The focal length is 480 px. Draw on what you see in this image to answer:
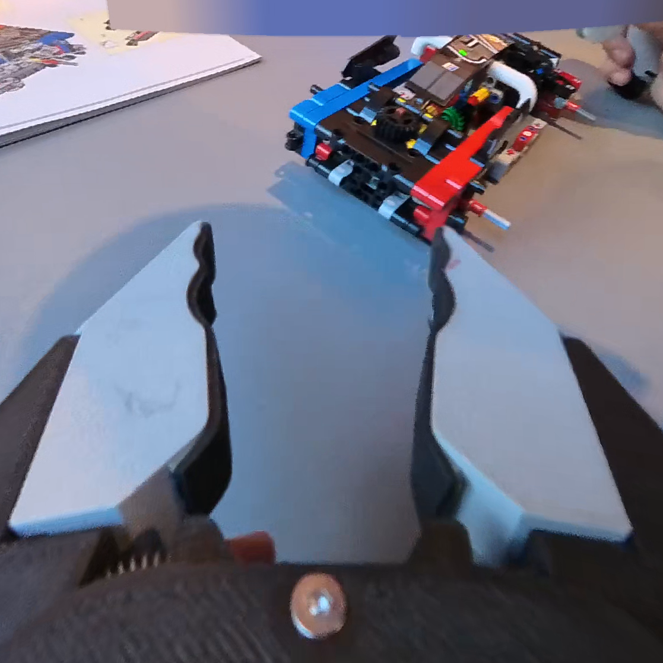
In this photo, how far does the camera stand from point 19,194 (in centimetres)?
22.0

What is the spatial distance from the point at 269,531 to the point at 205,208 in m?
0.153

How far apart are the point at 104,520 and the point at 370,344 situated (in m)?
0.156

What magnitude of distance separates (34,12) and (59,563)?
1.271 feet

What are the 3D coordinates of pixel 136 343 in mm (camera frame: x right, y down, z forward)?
(-36, 1, 89)

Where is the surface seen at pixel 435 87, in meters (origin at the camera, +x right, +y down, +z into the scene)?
(0.051, -0.124, 0.225)

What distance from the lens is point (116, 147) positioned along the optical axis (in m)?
0.249

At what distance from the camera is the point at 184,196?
0.782 ft

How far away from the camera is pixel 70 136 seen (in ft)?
0.811

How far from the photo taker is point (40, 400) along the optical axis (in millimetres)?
79

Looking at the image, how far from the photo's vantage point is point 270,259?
0.748 feet

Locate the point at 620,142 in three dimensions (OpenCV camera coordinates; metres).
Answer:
(0.217, -0.147, 0.348)

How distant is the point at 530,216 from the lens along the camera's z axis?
0.280 meters

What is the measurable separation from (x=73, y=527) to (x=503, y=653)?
0.052 metres

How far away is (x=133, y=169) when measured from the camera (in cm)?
24.2

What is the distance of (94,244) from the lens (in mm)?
213

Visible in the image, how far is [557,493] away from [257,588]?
0.135 ft
